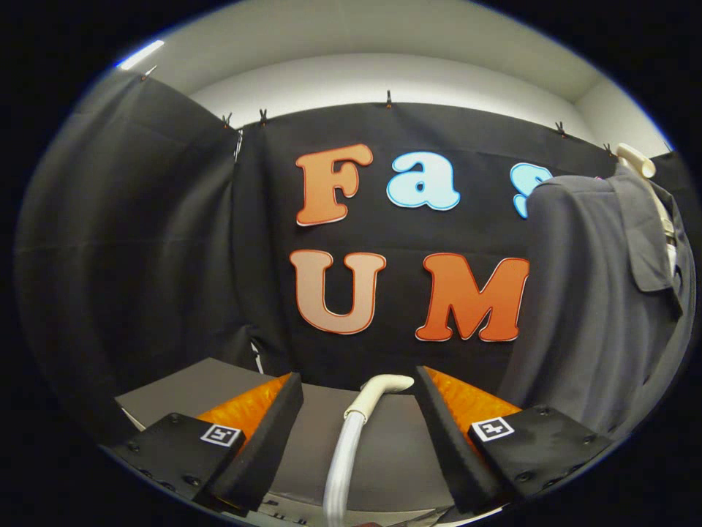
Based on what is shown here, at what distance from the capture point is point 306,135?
2.963ft

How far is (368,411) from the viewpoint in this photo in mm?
273

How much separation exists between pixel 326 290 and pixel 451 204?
56.7 centimetres

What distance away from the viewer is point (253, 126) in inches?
37.33

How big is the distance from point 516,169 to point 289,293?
3.498 ft

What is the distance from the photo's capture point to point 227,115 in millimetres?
852

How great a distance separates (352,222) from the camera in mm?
843

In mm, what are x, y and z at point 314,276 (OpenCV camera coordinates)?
(-136, 53, 872)

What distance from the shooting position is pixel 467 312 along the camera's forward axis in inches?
28.40

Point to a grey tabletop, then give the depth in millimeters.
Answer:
(189, 396), 300 millimeters

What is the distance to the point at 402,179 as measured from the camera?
802 millimetres

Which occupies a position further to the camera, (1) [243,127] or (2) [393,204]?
(1) [243,127]

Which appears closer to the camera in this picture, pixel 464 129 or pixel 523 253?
pixel 523 253

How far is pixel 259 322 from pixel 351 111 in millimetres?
1130

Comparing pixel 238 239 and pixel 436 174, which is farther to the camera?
pixel 238 239

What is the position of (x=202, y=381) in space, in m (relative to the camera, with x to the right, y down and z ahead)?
(-0.313, 0.278, 0.368)

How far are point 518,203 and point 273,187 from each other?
97.3 cm

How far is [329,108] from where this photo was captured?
889 millimetres
